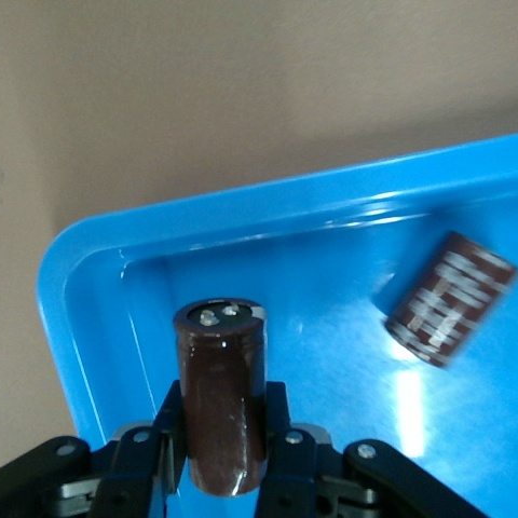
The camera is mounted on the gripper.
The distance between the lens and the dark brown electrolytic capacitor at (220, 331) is 12.0 cm.
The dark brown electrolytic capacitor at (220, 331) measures 2.4 cm across.
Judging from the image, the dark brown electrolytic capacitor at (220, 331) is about 6.1 cm long.
